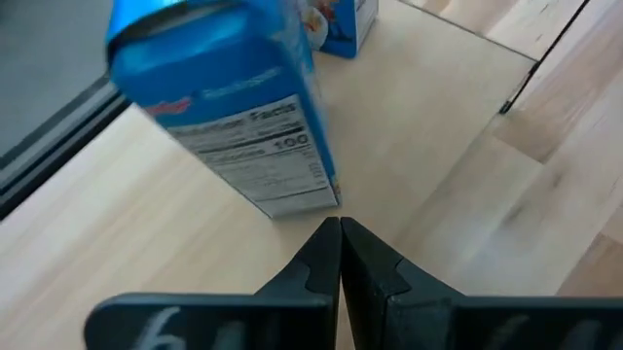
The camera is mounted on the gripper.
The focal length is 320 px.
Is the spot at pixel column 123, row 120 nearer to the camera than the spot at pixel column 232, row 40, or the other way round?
The spot at pixel column 232, row 40
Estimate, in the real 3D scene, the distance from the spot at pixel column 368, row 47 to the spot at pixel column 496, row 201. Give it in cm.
About 13.2 cm
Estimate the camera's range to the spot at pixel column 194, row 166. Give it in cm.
About 19.3 cm
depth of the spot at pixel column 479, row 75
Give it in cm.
About 19.1 cm
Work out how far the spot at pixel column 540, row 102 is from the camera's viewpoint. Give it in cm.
About 22.6 cm
